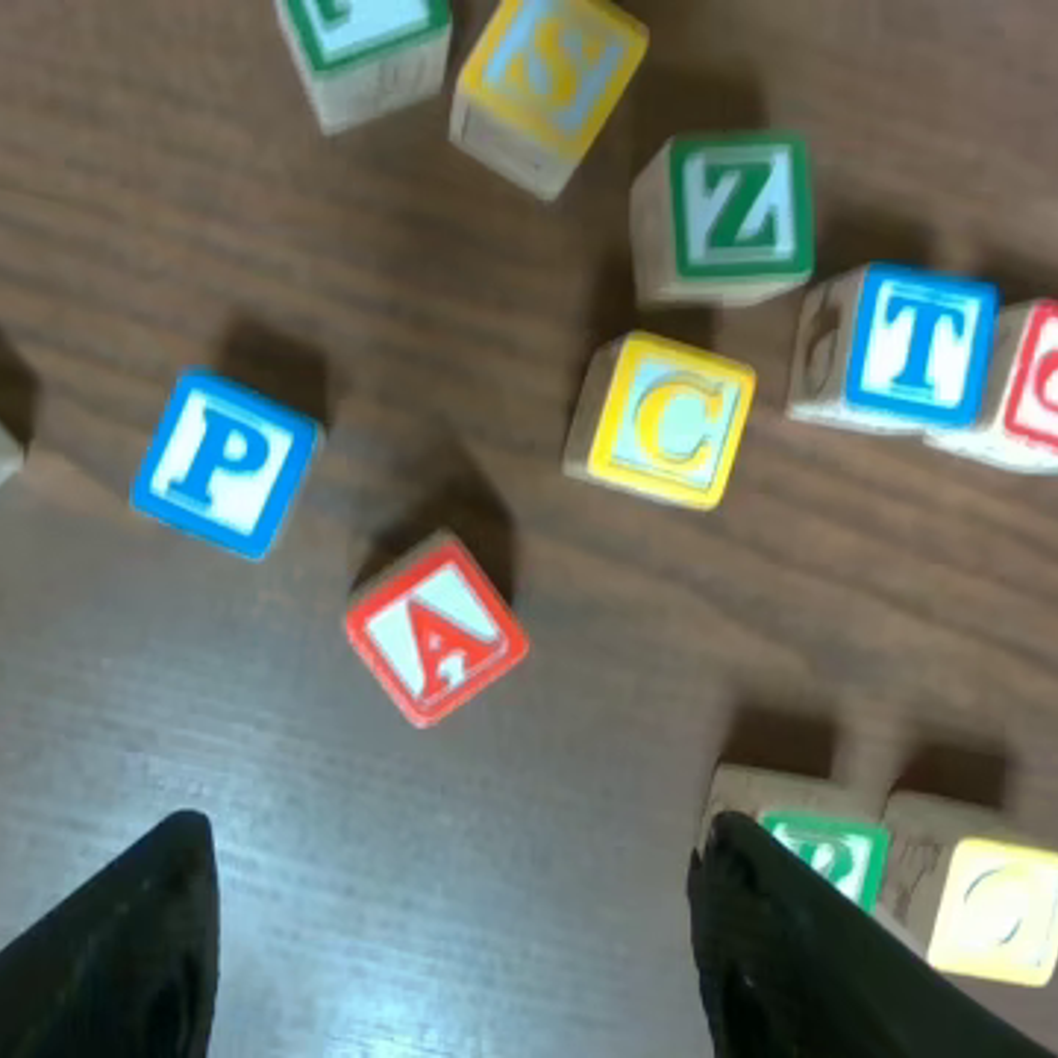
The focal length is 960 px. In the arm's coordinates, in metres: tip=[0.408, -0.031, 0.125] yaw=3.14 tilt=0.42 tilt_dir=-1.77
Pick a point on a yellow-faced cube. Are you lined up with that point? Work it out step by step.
Yellow-faced cube: pixel (980, 891)
Spot straight below the gripper: (399, 672)
Error right in the picture ≈ 0.129 m
Error up in the picture ≈ -0.050 m
Picture right, in the arm's axes = (cos(yaw), sin(yaw)) = (cos(3.14), sin(3.14)) = (-1.000, 0.002)
Picture up, in the arm's axes = (-sin(yaw), cos(yaw)) = (-0.002, -1.000)
Move = error right * picture right + error up * picture up = 0.129 * (-1.000, 0.002) + (-0.050) * (-0.002, -1.000) = (-0.129, 0.050) m
Goal = tip + move = (0.408, -0.031) + (-0.129, 0.050) = (0.279, 0.019) m
Distance to move = sqrt((-0.129)^2 + 0.050^2) = 0.138 m
Lined up (within 0.02 m)? 0.138 >= 0.02, so no
